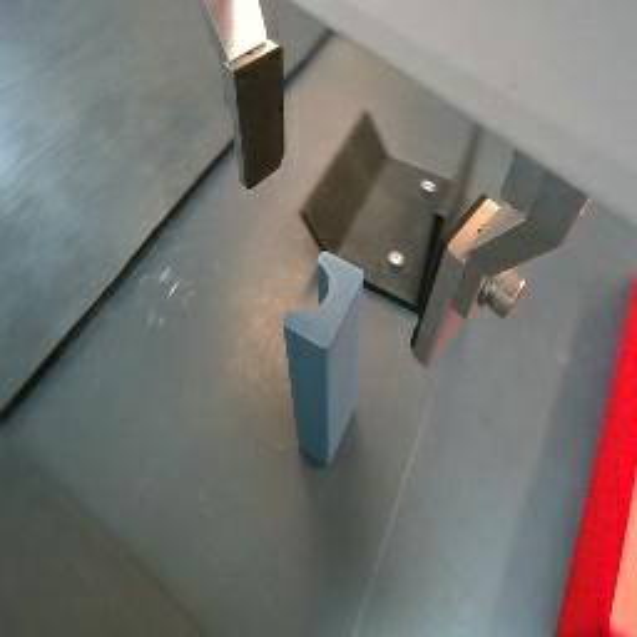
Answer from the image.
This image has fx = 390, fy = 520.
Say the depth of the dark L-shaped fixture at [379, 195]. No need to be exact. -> The dark L-shaped fixture at [379, 195] sits about 350 mm away.
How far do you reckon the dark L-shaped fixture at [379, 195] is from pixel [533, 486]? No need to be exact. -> I get 211 mm.
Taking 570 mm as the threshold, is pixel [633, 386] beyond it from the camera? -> no
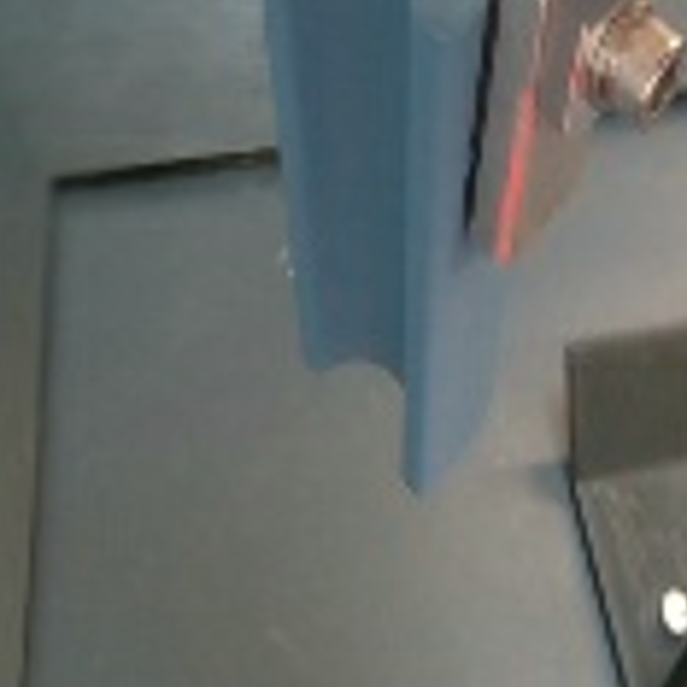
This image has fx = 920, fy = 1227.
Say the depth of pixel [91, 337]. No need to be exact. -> Pixel [91, 337] sits about 392 mm away.
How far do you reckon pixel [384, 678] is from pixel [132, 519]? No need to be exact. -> I get 106 mm.
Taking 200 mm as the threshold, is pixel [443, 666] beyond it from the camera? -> yes
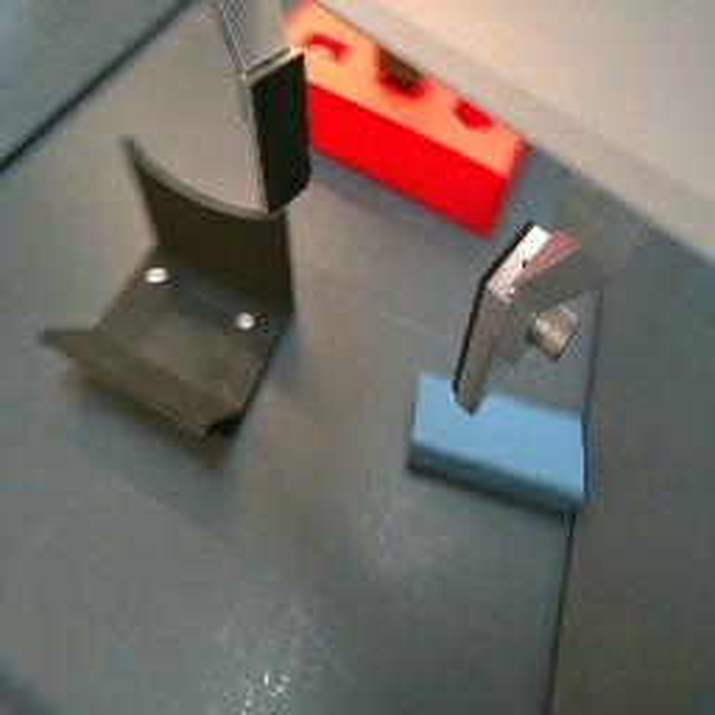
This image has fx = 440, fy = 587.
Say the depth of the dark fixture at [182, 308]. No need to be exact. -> The dark fixture at [182, 308] sits about 312 mm away.
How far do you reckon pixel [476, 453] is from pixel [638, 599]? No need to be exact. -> I get 92 mm.
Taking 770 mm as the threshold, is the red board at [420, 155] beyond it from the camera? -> no
